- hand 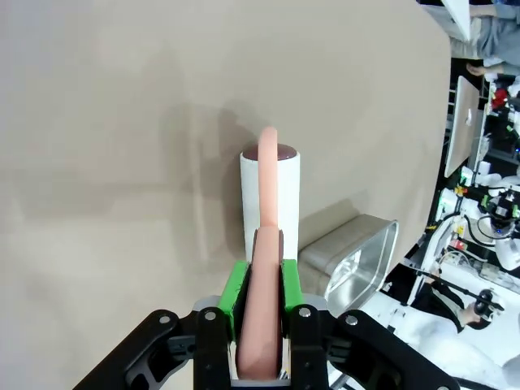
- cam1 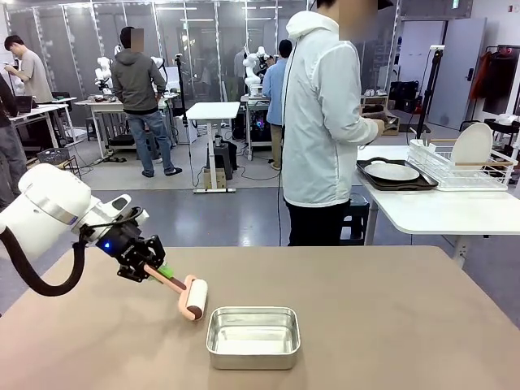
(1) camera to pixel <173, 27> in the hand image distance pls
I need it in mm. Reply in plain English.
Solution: Pixel <173, 27> in the hand image appears at a camera distance of 159 millimetres.
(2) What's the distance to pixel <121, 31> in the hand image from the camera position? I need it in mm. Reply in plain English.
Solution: The z-distance from the camera to pixel <121, 31> in the hand image is 138 millimetres.
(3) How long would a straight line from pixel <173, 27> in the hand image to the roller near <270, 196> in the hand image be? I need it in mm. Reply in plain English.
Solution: The roller near <270, 196> in the hand image lies at a distance from pixel <173, 27> in the hand image of about 127 millimetres.
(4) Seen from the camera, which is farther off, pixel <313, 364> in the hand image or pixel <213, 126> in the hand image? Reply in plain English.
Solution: Out of pixel <313, 364> in the hand image and pixel <213, 126> in the hand image, the one further from the camera is pixel <213, 126> in the hand image.
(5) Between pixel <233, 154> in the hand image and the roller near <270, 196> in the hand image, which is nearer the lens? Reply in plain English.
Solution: Of the roller near <270, 196> in the hand image and pixel <233, 154> in the hand image, the lower depth value goes to the roller near <270, 196> in the hand image.
